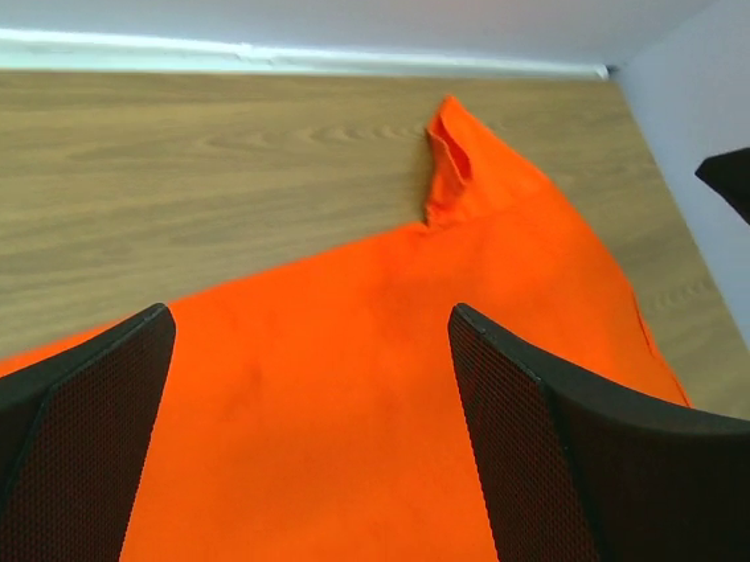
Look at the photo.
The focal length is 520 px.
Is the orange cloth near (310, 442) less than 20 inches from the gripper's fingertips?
Yes.
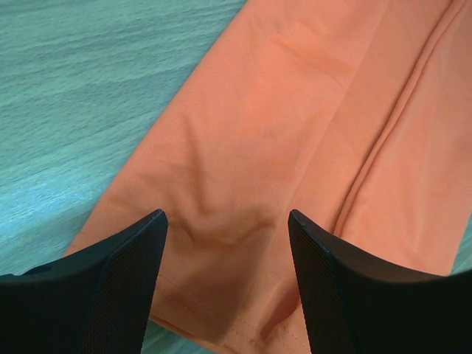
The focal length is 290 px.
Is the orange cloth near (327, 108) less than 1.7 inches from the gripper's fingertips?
No.
